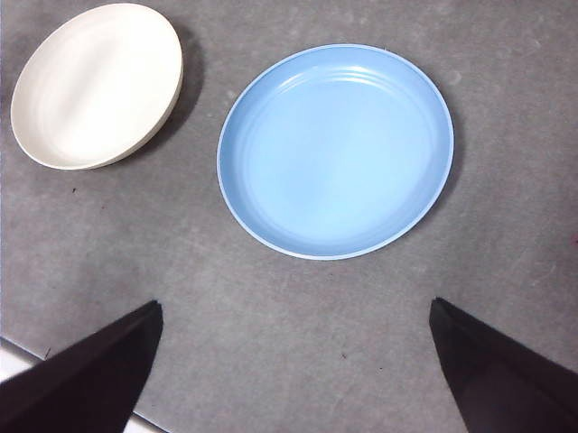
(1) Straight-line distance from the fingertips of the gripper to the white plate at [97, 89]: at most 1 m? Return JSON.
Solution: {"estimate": true}
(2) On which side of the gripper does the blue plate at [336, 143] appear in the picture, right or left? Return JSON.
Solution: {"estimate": "right"}
